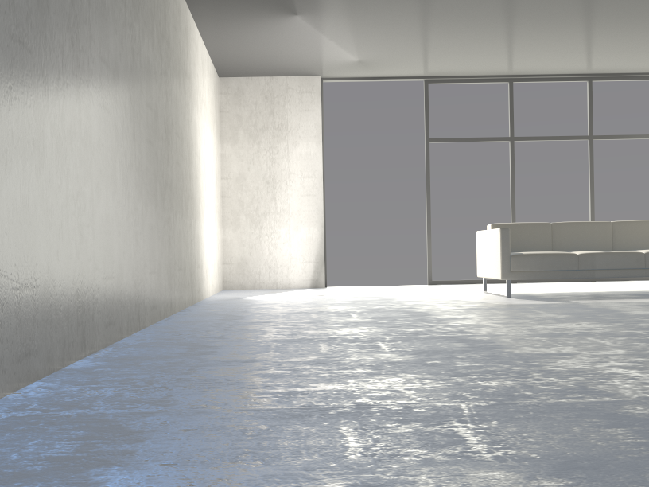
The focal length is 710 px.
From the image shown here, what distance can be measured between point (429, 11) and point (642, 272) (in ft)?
9.48

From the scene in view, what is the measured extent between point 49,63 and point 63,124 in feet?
0.77

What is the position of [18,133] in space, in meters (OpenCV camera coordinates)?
(-0.96, -0.35, 2.20)

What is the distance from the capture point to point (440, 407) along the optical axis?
1824 mm

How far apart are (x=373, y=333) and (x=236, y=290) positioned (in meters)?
4.89

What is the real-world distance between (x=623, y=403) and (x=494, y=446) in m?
0.58

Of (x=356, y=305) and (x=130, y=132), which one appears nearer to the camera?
(x=130, y=132)

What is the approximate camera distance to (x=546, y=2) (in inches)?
240

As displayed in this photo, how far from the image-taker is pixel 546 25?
672cm

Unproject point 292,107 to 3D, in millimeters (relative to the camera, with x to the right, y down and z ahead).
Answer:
(-381, -1604, 8330)

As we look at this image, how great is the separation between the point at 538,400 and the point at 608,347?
45.4 inches

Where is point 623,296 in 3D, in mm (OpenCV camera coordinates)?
(2477, 440, 5909)

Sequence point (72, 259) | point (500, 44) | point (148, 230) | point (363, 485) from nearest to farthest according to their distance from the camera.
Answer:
1. point (363, 485)
2. point (72, 259)
3. point (148, 230)
4. point (500, 44)

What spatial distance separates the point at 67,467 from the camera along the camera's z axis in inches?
52.7

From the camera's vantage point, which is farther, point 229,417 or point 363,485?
point 229,417

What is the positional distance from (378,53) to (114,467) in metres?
6.69

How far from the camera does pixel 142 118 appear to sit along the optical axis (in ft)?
13.3

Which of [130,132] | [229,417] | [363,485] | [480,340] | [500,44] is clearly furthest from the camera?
[500,44]

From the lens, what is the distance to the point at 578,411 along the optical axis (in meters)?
1.76

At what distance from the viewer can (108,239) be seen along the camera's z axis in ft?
10.6

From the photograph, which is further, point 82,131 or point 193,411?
point 82,131

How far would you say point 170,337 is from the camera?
3.48m

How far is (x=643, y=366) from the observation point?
240 centimetres
